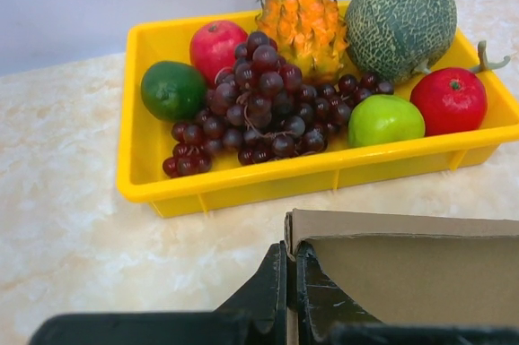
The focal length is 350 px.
Input: If the photo is trimmed a little at a time from the bottom, which of the red apple at (214, 43) or the green apple at (382, 119) gets cut off first?
Output: the green apple
Input: For a loop over y counting down from height-1 in top-left-origin pixel coordinates, which is reached first, the red apple at (214, 43) or the green apple at (382, 119)?
Output: the green apple
Input: Is the green apple at (382, 119) lost if only the right half of the frame is kept?
Output: no
Input: Along the camera's left-right direction, which way would the red apple at (214, 43) have to move to get closer to the green apple at (382, 119): left or right?
Output: right
